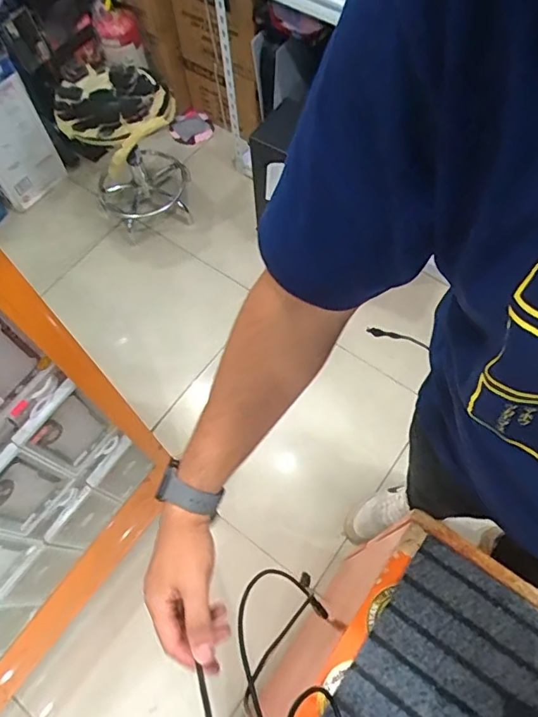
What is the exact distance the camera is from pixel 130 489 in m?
1.039

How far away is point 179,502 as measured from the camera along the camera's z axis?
46.6cm

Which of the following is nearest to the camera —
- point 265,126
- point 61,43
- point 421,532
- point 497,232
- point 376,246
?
point 497,232

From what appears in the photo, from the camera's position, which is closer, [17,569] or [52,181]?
[17,569]

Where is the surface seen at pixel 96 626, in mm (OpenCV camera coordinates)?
(-437, 680, 1277)

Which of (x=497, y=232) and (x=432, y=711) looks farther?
(x=432, y=711)

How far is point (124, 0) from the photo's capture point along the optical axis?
156.7 cm

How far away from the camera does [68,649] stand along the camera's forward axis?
1261 mm

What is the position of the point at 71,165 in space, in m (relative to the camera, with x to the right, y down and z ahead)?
(-0.790, -0.775, 2.019)

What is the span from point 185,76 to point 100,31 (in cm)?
41.0

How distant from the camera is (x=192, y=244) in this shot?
5.903 feet

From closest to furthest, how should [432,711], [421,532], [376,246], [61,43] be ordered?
[376,246]
[432,711]
[421,532]
[61,43]

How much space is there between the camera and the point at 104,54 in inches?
64.33

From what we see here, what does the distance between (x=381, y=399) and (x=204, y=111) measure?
4.558 ft

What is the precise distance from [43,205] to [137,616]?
151.3 centimetres

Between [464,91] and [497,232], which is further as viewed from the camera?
[497,232]

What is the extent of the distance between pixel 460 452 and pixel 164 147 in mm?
1796

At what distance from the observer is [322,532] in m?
1.336

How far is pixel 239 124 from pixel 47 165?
0.759m

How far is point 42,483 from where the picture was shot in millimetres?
732

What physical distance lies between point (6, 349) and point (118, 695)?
108.3cm

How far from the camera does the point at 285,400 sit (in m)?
0.462

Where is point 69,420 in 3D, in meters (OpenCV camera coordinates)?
(-0.278, 0.087, 0.704)
